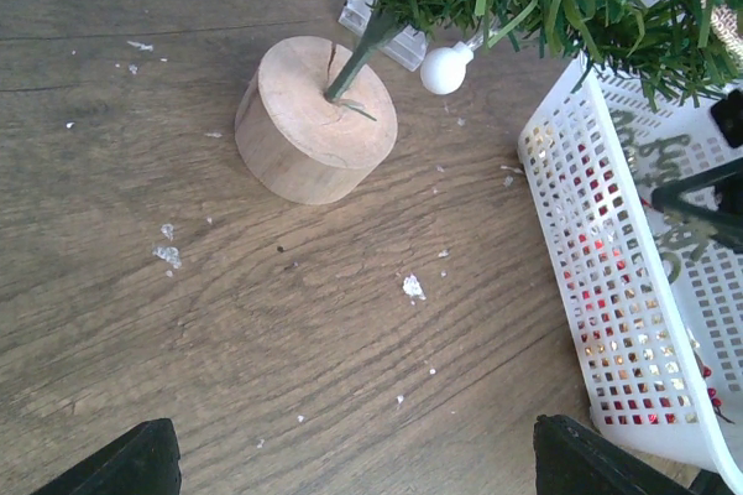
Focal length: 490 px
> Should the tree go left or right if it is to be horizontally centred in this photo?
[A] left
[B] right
[A] left
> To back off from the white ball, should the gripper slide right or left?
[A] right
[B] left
[B] left
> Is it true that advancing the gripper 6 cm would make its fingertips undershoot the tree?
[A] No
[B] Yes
[B] Yes
